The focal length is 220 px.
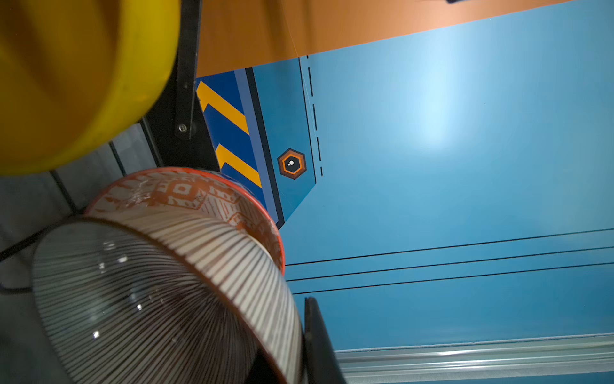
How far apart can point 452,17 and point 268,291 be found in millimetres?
354

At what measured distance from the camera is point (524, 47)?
271mm

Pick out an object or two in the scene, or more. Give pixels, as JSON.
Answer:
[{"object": "orange-white patterned bowl", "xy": [185, 193]}, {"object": "yellow bowl", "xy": [66, 83]}, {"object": "pink lined bowl", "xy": [149, 282]}]

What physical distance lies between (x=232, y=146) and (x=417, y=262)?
384mm

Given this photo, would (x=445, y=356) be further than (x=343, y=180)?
Yes

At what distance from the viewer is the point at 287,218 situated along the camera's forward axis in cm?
37.9

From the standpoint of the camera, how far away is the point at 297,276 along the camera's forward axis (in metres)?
0.427

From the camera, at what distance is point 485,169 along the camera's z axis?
333 millimetres

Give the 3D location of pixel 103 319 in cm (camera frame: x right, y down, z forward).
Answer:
(-9.2, 5.9, 10.1)

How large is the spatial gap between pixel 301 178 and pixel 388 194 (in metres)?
0.146

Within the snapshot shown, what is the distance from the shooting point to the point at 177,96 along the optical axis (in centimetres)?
14.7

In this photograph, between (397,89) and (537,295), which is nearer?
(397,89)

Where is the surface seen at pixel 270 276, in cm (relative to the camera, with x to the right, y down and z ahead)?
(-1.0, 3.0, 7.7)

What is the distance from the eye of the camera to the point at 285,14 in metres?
0.267

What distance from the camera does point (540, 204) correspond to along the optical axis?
0.351m

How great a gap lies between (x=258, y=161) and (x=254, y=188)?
0.146 feet

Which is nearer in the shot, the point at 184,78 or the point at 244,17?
the point at 184,78

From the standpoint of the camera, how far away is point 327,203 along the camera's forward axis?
1.198 ft
